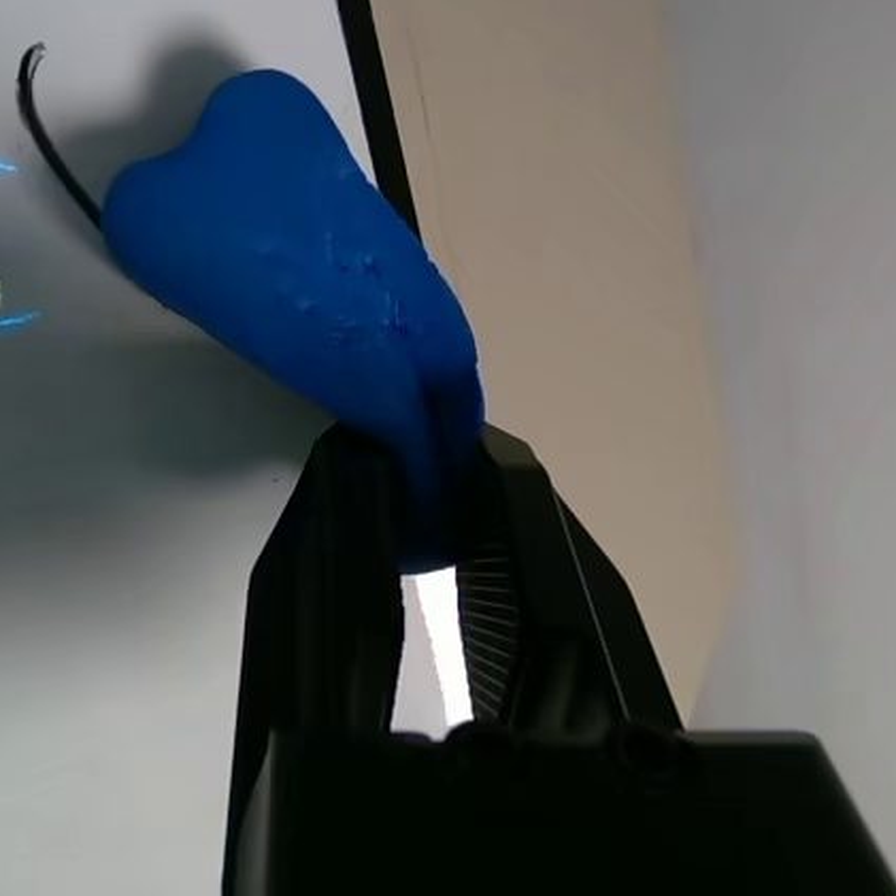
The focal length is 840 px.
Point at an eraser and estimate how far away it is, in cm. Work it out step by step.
Pixel: (288, 267)
Opposite edges: (209, 335), (370, 183)
Apparent size = sqrt((370 - 209)**2 + (335 - 183)**2) = 221 px
Real size ~ 3.2 cm
Distance = focal length * real size / apparent size = 840 * 3.2 / 221 = 12.2 cm
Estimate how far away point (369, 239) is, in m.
0.119
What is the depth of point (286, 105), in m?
0.116
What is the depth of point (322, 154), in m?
0.117
